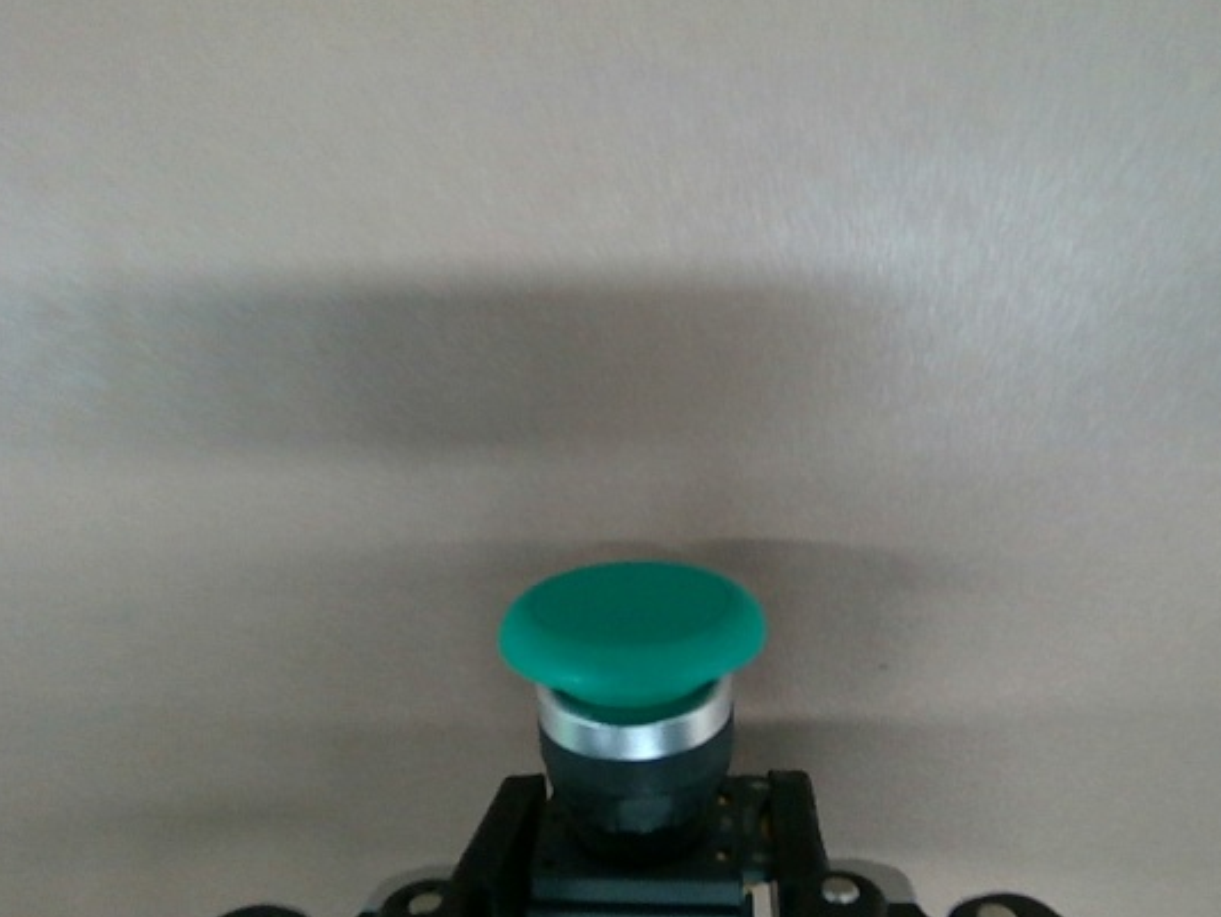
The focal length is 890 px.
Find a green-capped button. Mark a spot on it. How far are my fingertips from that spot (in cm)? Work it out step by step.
Where the fingertips would meet: pixel (653, 819), depth ≈ 16.4 cm
Green-capped button: pixel (632, 636), depth ≈ 12.1 cm
Ahead = object depth − fingertip depth = 12.1 − 16.4 = -4.3 cm
Right of the fingertips ≈ 0.0 cm
Down from the fingertips ≈ -4.1 cm
Total distance = √(ahead² + right² + down²) = √((-4.3)² + 0.0² + (-4.1)²) = 5.9 cm
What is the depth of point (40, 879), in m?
0.182
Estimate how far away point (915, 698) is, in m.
0.166
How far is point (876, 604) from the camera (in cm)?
16.2
